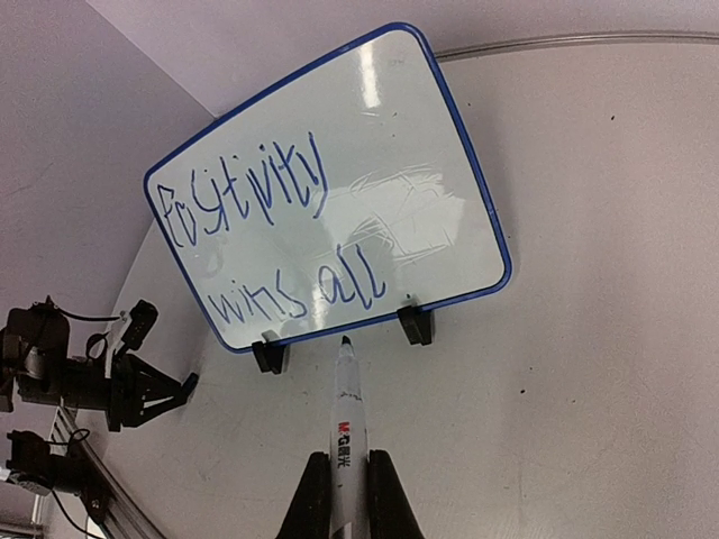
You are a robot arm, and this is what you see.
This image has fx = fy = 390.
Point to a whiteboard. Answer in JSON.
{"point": [393, 122]}
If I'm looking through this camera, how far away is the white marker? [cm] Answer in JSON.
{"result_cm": 10.1}
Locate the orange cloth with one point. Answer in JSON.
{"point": null}
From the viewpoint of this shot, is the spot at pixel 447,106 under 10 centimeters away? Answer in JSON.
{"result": false}
